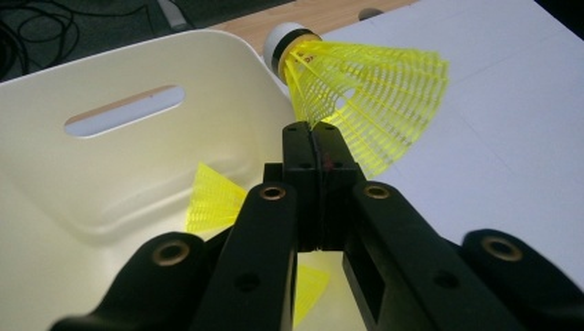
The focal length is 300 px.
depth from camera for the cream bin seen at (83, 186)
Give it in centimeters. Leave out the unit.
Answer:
24.7
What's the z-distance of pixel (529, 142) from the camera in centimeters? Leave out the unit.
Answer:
36.3
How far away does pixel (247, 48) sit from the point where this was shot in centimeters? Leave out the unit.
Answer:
19.3
